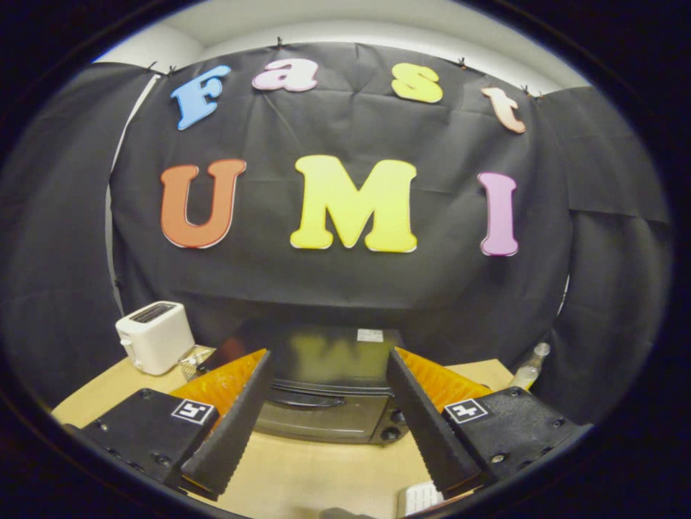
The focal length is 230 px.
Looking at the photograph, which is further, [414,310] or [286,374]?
[414,310]

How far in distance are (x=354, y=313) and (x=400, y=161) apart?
527mm

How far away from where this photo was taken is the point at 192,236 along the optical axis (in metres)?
0.592

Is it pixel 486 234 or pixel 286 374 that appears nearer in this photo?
pixel 286 374

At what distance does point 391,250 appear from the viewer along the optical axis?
637mm

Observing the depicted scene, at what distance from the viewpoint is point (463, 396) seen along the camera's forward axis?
7.7cm

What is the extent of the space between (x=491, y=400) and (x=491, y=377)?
2.140 ft

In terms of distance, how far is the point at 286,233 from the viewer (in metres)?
0.621

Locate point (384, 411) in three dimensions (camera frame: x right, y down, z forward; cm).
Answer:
(5.9, 24.3, 25.3)

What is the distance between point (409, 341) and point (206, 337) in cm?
64.8

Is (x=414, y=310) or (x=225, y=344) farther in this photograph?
(x=414, y=310)

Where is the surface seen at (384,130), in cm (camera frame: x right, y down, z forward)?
(12.6, -45.9, 60.6)

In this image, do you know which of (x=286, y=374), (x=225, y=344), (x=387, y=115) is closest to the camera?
(x=286, y=374)

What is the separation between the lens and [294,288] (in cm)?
62.7

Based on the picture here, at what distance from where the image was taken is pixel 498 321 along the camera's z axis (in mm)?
648

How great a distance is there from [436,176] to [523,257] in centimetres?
43.6

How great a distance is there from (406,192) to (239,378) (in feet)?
2.128

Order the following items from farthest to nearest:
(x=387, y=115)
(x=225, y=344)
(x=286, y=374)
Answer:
(x=387, y=115) → (x=225, y=344) → (x=286, y=374)

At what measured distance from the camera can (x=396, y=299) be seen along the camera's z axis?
63.9 cm

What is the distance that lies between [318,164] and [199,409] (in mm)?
677

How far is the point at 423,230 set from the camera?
636mm

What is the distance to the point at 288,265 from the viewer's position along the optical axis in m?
0.625

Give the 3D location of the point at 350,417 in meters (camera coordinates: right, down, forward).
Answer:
(0.012, 0.263, 0.261)
